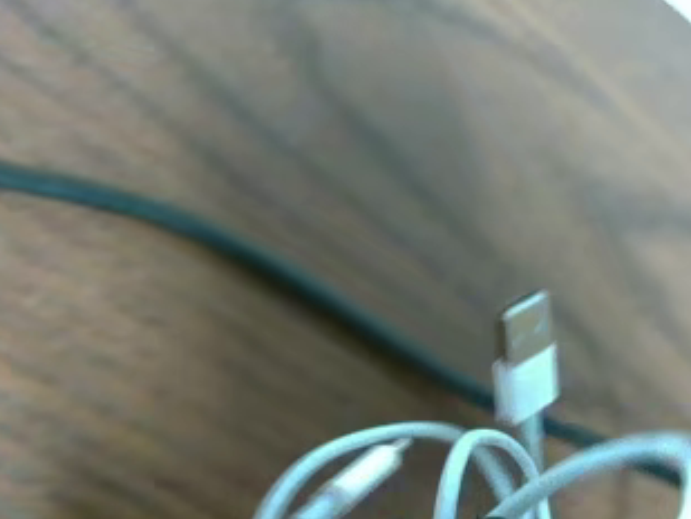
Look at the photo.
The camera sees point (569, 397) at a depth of eighteen centimetres.
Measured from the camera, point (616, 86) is twenty-three centimetres away.
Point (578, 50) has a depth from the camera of twenty-two centimetres.
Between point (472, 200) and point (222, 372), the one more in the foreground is point (222, 372).
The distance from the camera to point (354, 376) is sixteen centimetres.
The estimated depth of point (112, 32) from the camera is seventeen centimetres.
